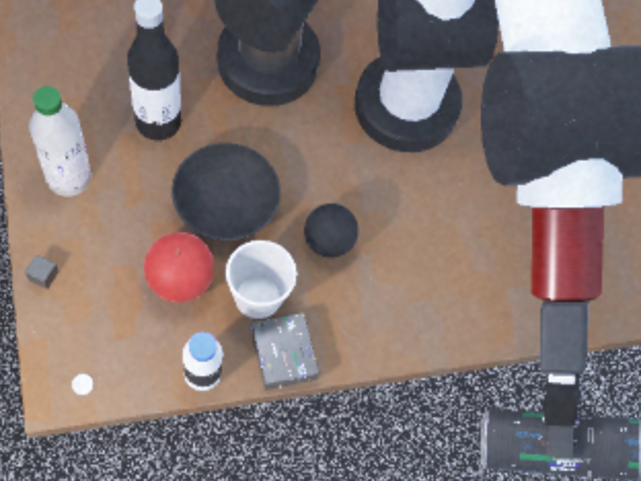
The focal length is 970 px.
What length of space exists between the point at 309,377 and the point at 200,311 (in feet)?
0.514

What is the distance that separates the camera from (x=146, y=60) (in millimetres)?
1108

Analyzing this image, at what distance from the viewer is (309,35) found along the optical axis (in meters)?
1.301

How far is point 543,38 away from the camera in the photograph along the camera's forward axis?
30.77 inches

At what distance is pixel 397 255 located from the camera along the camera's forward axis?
1220 mm

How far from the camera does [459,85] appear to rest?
51.09 inches

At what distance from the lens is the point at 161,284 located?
3.632 feet

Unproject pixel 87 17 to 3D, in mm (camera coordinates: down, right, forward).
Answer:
(-302, -317, 1318)

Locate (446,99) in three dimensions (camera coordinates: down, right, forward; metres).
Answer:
(-0.182, 0.164, 1.283)

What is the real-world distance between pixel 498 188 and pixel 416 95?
171 mm

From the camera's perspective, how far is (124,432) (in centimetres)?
182.6

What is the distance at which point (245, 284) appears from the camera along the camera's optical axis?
117.7 centimetres

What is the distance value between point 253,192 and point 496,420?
50.8 cm

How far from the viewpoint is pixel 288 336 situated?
1.130 metres

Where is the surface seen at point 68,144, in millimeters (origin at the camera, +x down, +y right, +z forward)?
(-109, -289, 1103)
